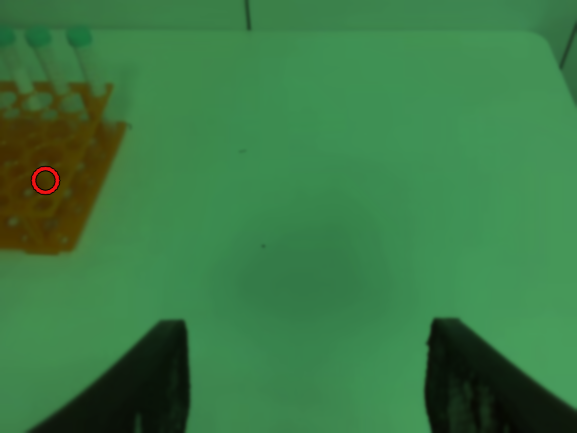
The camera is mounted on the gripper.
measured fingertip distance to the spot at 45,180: 379 millimeters
